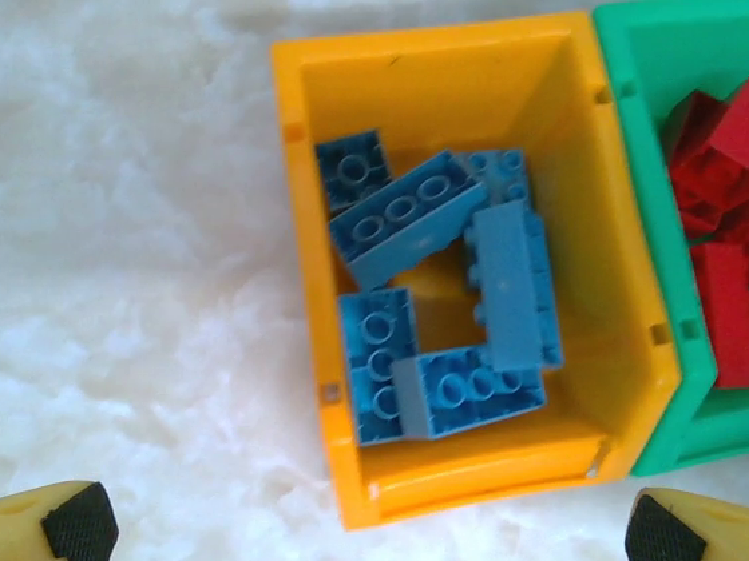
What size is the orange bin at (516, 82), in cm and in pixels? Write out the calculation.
Actual size ≈ 18.0 cm
Edge pixels: (447, 28), (514, 493)
Apparent size = √((514 − 447)² + (493 − 28)²) = 470 px
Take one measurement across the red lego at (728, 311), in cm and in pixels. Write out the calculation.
Actual size ≈ 6.3 cm
Edge pixels: (716, 243), (742, 386)
Apparent size = √((742 − 716)² + (386 − 243)²) = 145 px
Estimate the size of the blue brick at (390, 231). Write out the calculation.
Actual size ≈ 6.3 cm
Edge pixels: (343, 260), (476, 180)
Apparent size = √((476 − 343)² + (260 − 180)²) = 155 px
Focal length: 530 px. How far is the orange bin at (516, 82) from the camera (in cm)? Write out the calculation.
Depth = focal length × actual size ÷ apparent size = 530 × 18.0 ÷ 470 = 20.3 cm
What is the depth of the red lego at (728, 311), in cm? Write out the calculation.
Depth = focal length × actual size ÷ apparent size = 530 × 6.3 ÷ 145 = 23.0 cm
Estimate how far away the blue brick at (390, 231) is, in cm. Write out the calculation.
Depth = focal length × actual size ÷ apparent size = 530 × 6.3 ÷ 155 = 21.5 cm
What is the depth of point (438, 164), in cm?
22.7
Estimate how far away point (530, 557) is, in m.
0.241
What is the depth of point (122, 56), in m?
0.261
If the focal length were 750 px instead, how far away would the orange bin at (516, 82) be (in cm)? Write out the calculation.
Depth = focal length × actual size ÷ apparent size = 750 × 18.0 ÷ 470 = 28.7 cm
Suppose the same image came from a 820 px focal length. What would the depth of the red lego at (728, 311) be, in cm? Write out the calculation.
Depth = focal length × actual size ÷ apparent size = 820 × 6.3 ÷ 145 = 35.6 cm
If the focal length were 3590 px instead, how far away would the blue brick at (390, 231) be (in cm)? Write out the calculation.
Depth = focal length × actual size ÷ apparent size = 3590 × 6.3 ÷ 155 = 145.9 cm
